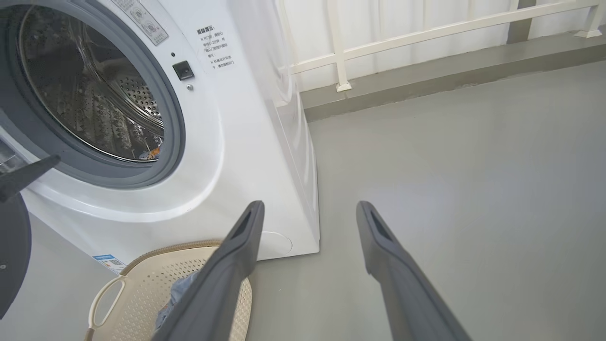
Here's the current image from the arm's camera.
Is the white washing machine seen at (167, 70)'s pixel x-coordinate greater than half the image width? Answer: No
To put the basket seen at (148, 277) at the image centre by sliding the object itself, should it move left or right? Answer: Right
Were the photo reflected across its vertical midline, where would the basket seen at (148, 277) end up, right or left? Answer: Right
